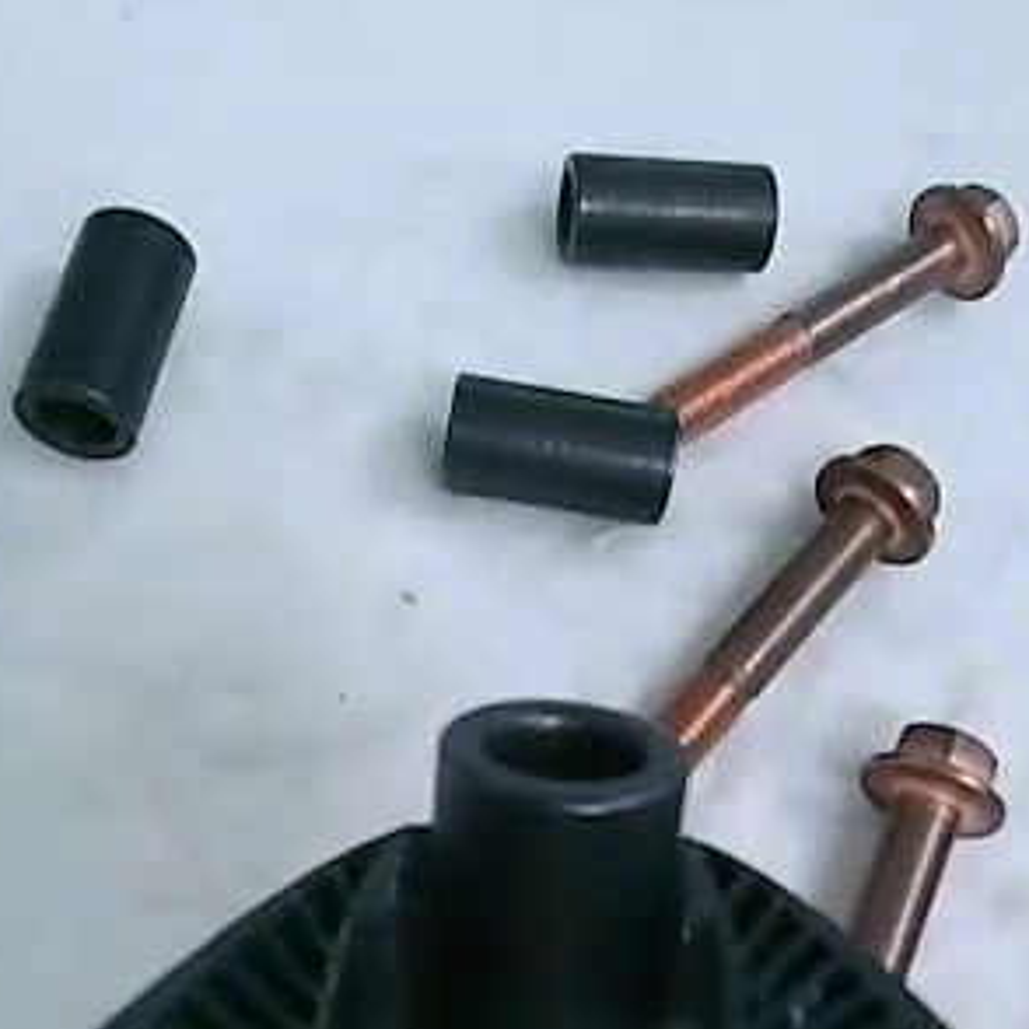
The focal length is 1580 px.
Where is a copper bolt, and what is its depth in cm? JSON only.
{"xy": [880, 495], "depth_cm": 23.7}
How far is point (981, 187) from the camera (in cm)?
26.7
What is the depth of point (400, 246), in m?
0.262
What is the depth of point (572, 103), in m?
0.285
